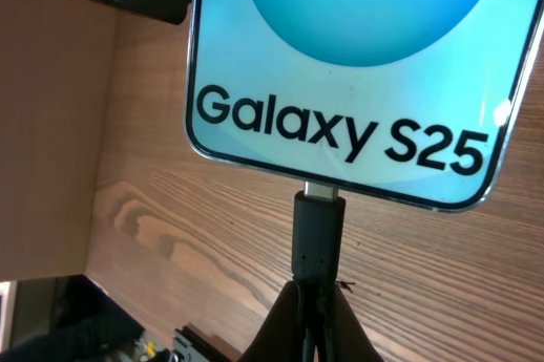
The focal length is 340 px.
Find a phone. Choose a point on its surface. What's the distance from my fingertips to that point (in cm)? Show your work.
Where the fingertips would meet: at (312, 297), depth ≈ 9.5 cm
Phone: at (359, 79), depth ≈ 6.8 cm
Ahead = object depth - fingertip depth = 6.8 - 9.5 = -2.7 cm
Right of the fingertips ≈ 1.0 cm
Down from the fingertips ≈ -5.3 cm
Straight-line distance = √(ahead² + right² + down²) = √((-2.7)² + 1.0² + (-5.3)²) = 6.0 cm
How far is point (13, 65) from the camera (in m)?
0.62
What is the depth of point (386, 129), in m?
0.07
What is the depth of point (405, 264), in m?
0.33
